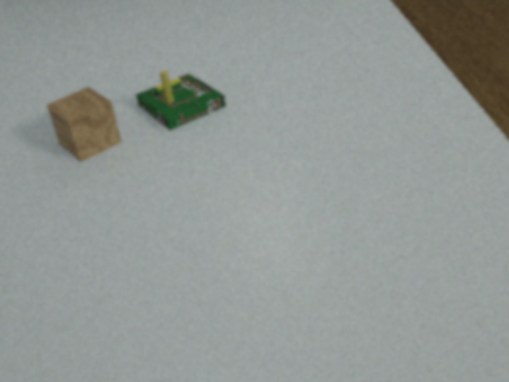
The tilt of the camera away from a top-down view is 52°.
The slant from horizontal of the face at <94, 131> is 90°.
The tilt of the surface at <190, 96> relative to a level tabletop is 1°.
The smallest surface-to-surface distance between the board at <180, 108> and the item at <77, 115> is 4.2 cm.
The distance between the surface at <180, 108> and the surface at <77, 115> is 9.8 cm.
